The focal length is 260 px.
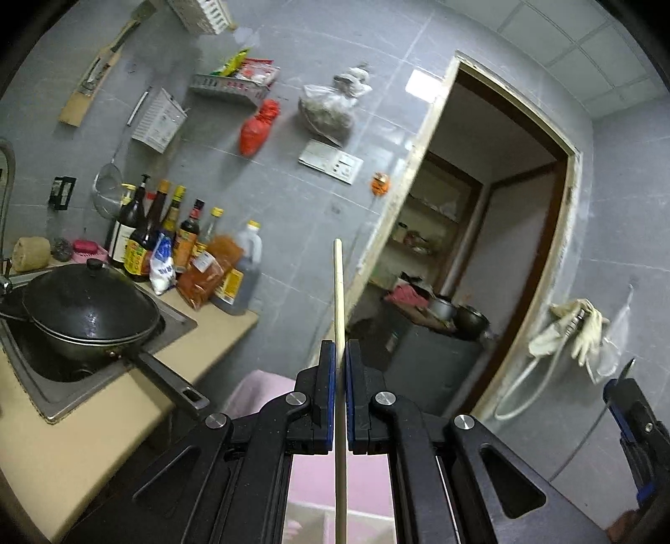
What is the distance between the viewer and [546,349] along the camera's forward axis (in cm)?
67.3

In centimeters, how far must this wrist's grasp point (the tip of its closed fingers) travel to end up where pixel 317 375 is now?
3.9

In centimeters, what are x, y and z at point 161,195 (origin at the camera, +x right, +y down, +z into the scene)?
(-44.0, -21.9, 50.9)

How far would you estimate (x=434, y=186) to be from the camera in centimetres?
201.7

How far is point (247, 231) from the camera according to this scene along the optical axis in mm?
656

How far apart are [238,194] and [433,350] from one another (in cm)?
108.4

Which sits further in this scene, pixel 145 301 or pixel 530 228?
pixel 530 228

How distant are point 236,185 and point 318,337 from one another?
52.9 centimetres

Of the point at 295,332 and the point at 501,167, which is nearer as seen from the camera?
the point at 295,332

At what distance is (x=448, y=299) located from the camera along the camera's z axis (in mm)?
1818

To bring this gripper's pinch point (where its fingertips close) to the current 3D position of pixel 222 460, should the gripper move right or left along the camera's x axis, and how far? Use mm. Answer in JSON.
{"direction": "left", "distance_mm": 32}

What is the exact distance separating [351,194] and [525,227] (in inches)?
47.22

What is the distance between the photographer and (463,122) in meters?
1.476

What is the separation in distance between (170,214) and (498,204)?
2.024m

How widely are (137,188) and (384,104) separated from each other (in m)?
0.783

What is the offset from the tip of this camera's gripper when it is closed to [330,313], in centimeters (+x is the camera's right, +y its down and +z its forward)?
(-1.9, 5.8, 63.7)

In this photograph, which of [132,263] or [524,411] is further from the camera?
[524,411]

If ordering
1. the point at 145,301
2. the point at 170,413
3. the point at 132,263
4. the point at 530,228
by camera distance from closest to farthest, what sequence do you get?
the point at 170,413
the point at 145,301
the point at 132,263
the point at 530,228

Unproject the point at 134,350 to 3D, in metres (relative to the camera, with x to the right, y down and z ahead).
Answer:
(-0.291, 0.098, 0.276)

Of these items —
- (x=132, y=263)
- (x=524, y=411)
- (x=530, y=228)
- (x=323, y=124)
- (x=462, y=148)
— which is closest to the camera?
(x=132, y=263)

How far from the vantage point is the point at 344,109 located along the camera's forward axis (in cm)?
59.6

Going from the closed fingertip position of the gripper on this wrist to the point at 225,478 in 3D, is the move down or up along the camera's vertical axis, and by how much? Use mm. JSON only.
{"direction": "down", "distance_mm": 22}

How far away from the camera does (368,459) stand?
1.112 ft

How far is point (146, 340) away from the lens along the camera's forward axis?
1.164 ft

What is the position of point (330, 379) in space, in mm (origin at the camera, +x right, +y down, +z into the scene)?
(-2, 37, 92)

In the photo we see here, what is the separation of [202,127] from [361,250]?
0.681 m

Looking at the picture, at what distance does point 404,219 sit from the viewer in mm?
2060
